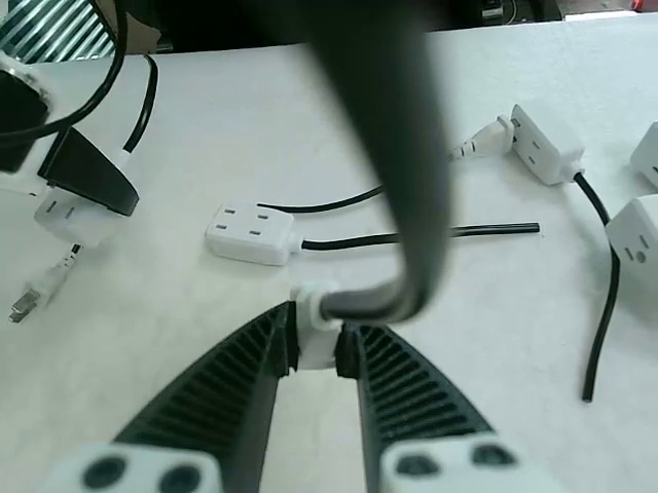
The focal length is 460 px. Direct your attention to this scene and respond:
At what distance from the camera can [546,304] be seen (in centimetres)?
23.1

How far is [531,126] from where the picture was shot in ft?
0.898

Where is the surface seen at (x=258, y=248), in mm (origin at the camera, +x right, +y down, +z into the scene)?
(-45, 1, 261)

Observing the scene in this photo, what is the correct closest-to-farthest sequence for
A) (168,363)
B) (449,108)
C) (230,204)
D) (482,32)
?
(168,363), (230,204), (449,108), (482,32)

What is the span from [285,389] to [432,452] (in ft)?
0.520

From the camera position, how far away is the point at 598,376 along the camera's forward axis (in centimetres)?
20.9

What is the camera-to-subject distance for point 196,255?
27.8 centimetres

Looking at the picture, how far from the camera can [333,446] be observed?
206mm

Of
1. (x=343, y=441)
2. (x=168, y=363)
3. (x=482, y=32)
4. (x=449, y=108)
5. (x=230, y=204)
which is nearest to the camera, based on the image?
(x=343, y=441)

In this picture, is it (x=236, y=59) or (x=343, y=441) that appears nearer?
(x=343, y=441)

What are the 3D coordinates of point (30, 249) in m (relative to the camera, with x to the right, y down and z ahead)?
(-0.197, 0.001, 0.298)

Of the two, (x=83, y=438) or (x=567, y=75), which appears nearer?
(x=83, y=438)

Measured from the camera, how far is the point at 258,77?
1.231 feet

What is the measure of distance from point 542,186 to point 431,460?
9.33 inches

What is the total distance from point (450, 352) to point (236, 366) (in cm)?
14.6

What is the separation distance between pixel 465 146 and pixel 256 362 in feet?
0.752

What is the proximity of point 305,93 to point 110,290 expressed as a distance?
198 mm

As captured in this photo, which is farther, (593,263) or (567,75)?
(567,75)

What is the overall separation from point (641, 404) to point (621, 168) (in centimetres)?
14.1

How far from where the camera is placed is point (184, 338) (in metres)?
0.246

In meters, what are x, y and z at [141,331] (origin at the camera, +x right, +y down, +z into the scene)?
(-0.107, 0.046, 0.252)

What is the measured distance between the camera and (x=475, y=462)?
0.242 ft

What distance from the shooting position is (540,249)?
0.821 ft
